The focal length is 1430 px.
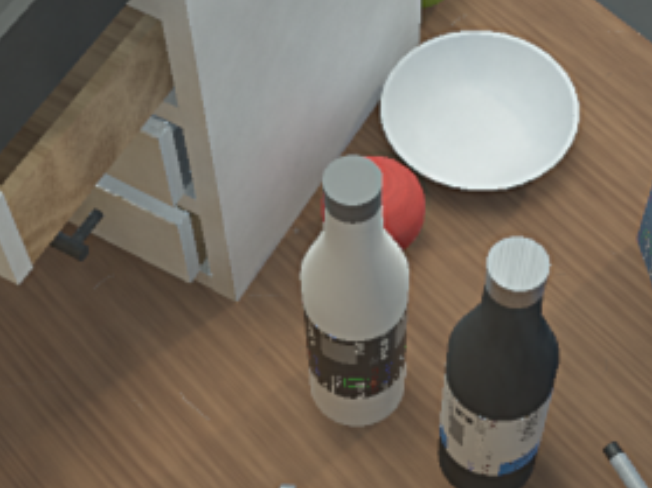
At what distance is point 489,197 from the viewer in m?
0.981

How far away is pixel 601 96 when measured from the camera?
40.26 inches

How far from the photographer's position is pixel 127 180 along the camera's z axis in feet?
2.813

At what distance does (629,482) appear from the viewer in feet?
2.824

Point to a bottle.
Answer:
(356, 300)

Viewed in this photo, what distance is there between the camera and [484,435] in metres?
0.788

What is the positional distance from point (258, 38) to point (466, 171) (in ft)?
0.821

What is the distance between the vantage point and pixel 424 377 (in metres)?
0.911

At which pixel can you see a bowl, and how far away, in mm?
(480, 110), 1014 mm

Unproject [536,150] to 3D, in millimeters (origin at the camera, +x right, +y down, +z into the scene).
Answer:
(145, -65, 989)

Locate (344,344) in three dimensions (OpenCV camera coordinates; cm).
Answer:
(1.1, 5.6, 80.2)

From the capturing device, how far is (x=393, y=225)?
0.912m

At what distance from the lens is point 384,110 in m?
0.982
